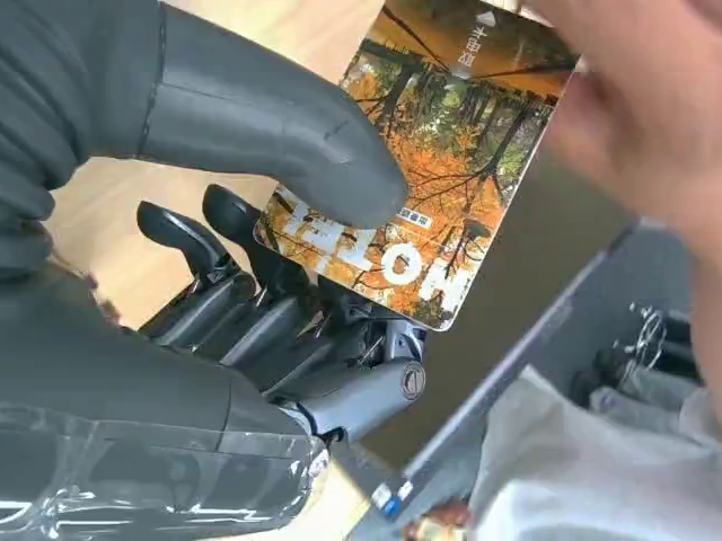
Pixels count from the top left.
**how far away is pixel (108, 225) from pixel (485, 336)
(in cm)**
24.7cm.

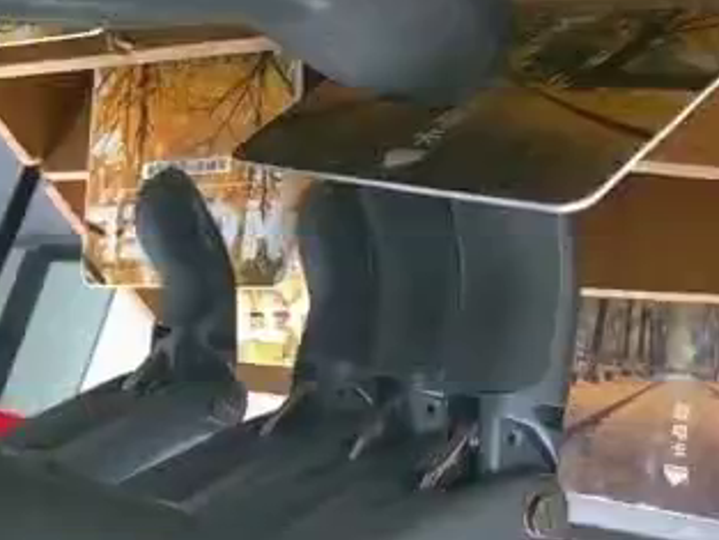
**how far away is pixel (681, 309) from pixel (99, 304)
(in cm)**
371.9cm.

